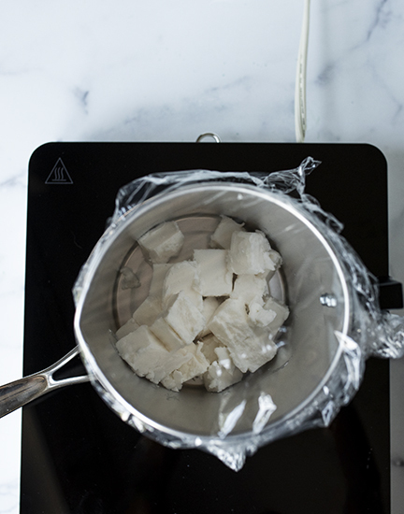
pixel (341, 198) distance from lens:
495 millimeters
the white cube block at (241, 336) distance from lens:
472 millimeters
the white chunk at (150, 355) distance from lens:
449 millimeters
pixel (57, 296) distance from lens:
497 millimeters
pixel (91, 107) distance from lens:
549 millimeters
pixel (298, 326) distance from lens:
484 millimeters
